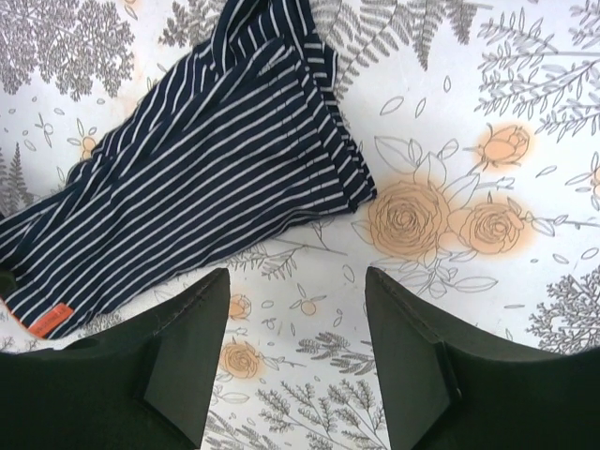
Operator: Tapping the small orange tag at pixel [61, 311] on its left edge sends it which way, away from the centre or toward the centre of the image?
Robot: Toward the centre
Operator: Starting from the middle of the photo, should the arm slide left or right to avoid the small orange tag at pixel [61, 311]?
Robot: Right
